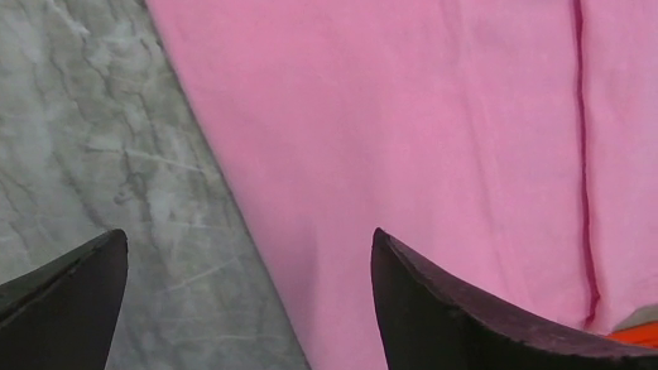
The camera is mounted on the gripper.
For the fingers to line up with the pink cloth located at [370, 35], the hand should shift 4.4 cm to the right.
